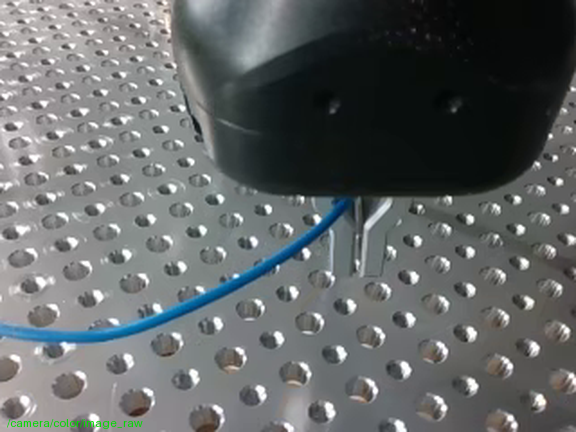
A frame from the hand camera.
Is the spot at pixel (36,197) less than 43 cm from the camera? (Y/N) Y
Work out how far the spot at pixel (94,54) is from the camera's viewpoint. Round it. Somewhere near 30 cm.
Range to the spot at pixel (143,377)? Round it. That's 16 cm.
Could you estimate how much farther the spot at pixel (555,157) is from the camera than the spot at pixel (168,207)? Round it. My estimate is 4 cm.
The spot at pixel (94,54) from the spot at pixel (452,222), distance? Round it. Best guess: 21 cm.
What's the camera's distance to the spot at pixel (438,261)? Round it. 20 cm.
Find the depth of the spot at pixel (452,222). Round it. Around 22 cm.
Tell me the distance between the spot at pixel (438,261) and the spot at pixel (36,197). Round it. Roughly 15 cm in a straight line.
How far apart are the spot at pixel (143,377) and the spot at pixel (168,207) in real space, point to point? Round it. Close to 7 cm.
